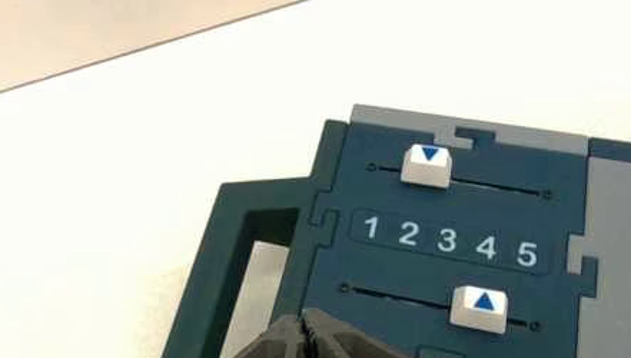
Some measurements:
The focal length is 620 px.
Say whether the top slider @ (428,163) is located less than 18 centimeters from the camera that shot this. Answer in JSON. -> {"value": false}
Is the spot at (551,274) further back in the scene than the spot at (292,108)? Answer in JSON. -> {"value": false}
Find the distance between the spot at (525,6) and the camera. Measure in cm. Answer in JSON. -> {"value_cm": 43.8}
